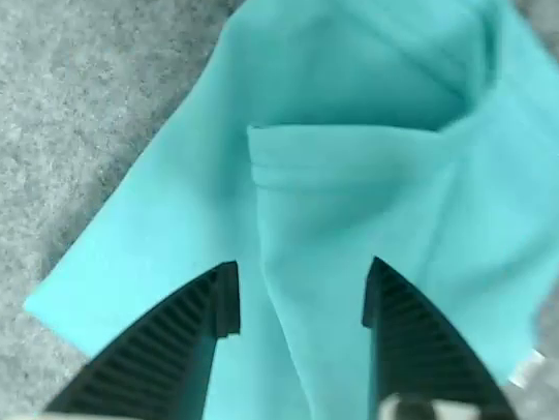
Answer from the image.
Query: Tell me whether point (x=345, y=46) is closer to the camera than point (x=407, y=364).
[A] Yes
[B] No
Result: [B] No
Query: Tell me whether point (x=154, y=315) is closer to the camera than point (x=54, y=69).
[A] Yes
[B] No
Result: [A] Yes
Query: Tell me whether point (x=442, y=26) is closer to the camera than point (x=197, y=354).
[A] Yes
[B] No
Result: [B] No
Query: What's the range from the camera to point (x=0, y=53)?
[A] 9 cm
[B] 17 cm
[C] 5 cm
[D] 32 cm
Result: [B] 17 cm
